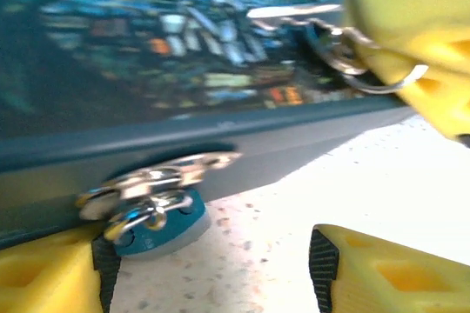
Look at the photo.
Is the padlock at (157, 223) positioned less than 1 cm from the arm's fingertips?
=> No.
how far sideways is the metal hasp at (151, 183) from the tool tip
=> 1.1 cm left.
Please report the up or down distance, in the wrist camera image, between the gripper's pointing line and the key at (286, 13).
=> 6.1 cm up.
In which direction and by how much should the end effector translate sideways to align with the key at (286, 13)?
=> 1.4 cm right.
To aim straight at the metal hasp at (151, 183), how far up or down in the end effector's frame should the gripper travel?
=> 3.4 cm up.
